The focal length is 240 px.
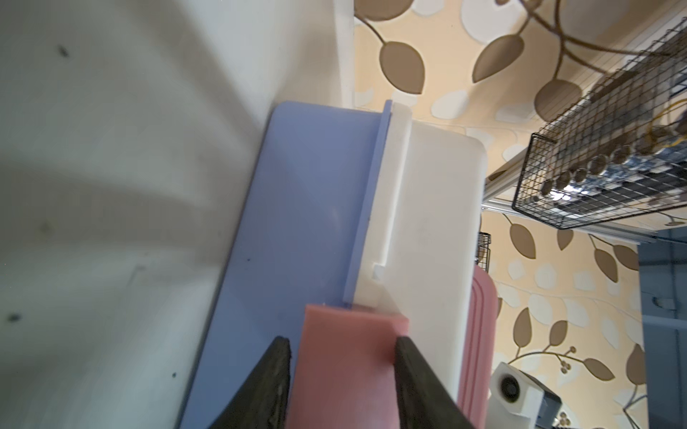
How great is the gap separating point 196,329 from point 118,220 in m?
0.069

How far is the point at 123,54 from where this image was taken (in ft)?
0.205

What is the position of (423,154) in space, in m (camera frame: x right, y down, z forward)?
(0.041, -0.029, 0.122)

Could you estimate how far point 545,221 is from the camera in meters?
0.408

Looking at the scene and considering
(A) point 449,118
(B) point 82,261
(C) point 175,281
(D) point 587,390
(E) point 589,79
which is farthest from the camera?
(D) point 587,390

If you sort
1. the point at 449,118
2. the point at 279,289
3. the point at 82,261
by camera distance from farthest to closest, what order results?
1. the point at 449,118
2. the point at 279,289
3. the point at 82,261

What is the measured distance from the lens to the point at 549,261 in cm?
75.2

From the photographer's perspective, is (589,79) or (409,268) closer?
(409,268)

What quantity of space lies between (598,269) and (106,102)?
43.93 inches

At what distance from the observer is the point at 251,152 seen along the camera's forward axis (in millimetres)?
132

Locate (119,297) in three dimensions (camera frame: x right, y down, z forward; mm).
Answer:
(-70, 24, 75)

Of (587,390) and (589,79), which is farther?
(587,390)

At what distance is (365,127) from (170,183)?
0.300 ft

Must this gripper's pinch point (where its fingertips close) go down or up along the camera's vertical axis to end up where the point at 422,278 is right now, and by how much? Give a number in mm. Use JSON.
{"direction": "up", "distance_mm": 23}

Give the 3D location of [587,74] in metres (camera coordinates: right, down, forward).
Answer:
(0.348, -0.187, 0.340)

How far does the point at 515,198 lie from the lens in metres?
0.415

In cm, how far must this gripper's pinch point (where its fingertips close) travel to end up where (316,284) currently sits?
3.1

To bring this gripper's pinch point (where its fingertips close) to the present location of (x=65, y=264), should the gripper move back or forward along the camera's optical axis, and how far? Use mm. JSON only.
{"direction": "back", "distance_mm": 35}

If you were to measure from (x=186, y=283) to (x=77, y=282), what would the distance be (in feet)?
0.138

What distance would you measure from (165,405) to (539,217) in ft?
1.686

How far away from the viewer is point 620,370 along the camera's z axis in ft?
2.225

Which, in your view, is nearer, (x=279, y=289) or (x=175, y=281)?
(x=175, y=281)

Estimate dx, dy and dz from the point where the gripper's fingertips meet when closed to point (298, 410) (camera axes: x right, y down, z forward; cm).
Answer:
(-1.5, 1.4, -1.0)

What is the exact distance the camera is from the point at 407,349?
0.083 meters

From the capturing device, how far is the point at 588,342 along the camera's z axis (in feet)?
2.290

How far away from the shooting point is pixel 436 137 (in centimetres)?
12.4

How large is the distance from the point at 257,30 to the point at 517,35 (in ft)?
1.212
